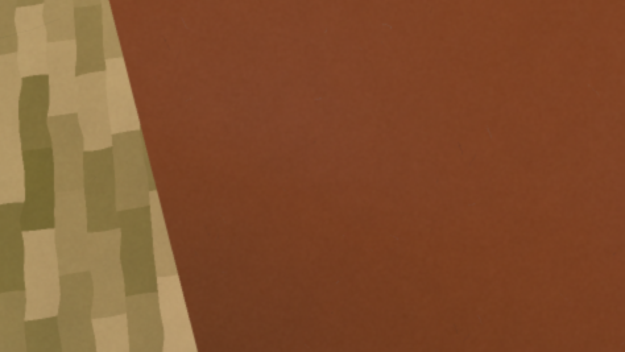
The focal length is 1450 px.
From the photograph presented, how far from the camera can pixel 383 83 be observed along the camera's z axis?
352 mm

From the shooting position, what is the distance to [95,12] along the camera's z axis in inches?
32.15

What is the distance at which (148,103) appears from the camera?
0.412 meters

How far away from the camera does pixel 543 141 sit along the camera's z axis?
1.112 ft

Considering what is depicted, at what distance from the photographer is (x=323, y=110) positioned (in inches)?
14.68
